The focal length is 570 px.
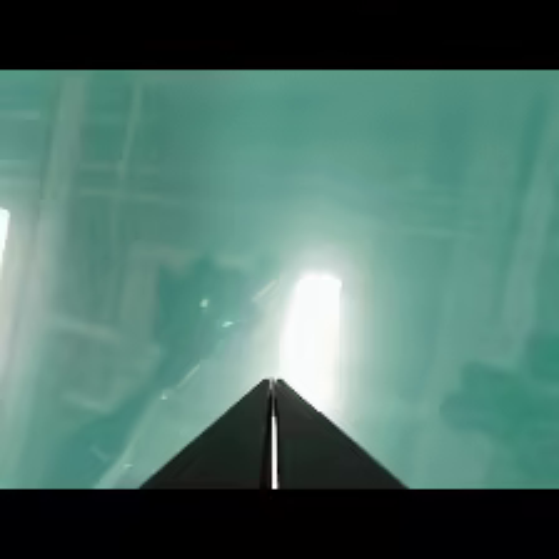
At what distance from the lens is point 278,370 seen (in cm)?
38.7

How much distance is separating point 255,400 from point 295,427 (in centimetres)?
1.7

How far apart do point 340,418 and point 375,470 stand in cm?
26.1

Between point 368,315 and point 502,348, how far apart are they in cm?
8.0

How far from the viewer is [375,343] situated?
14.28 inches

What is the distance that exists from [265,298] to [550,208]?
0.179 m

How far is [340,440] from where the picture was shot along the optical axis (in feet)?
0.415

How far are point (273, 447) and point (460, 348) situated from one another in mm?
247

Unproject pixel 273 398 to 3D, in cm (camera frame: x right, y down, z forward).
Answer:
(0.8, 2.4, 15.5)

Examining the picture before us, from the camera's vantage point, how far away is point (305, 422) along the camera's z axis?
0.136 m

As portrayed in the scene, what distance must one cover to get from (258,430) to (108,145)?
36.2 centimetres

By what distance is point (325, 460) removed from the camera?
117 mm

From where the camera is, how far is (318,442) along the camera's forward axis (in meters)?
0.125

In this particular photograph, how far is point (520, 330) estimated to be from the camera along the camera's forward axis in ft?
1.078

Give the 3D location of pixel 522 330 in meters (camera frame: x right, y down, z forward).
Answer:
(0.160, 0.012, 0.328)

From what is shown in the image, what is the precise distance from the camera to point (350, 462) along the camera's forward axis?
4.54 inches

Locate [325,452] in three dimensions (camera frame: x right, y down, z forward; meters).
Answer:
(0.017, 0.030, 0.120)

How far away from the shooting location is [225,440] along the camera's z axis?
4.88 inches
